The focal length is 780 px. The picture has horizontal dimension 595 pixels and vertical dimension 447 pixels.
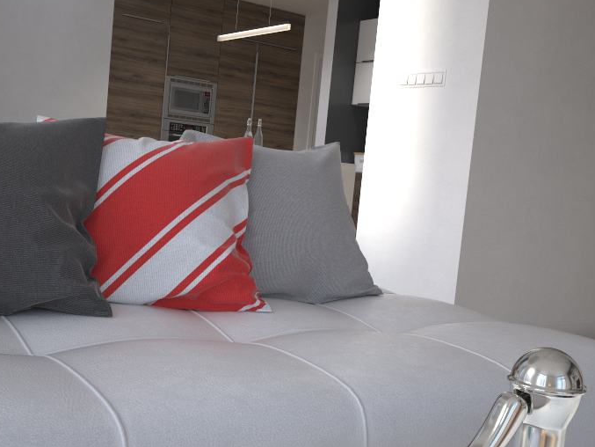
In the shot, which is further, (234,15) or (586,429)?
(234,15)

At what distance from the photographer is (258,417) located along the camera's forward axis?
114 centimetres

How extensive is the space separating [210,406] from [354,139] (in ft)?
21.8

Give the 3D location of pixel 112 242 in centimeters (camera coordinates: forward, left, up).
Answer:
(166, 39, -4)

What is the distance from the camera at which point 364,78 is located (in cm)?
744

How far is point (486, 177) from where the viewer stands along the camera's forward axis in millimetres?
3687

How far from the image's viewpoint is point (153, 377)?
1.17 m

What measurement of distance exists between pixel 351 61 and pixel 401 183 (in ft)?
12.5

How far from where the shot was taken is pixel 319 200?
6.69 feet

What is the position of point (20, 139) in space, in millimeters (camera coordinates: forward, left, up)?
(1588, 566, 171)

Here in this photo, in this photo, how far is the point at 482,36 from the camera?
3.59 meters

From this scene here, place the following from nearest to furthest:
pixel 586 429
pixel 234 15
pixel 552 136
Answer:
pixel 586 429
pixel 552 136
pixel 234 15

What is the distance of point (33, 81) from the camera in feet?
23.4

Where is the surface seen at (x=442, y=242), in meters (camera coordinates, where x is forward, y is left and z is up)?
(3.73, -0.69, -0.09)

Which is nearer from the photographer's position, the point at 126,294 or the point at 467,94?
the point at 126,294

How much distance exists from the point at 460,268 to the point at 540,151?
76cm

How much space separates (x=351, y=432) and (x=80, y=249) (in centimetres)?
67

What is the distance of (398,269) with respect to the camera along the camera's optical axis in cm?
397

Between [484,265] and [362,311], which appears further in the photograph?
[484,265]

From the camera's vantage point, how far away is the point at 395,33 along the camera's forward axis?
4.06 metres

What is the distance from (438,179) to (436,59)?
584mm

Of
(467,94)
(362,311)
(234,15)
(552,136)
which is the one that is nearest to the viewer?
(362,311)

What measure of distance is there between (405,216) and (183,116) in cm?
506
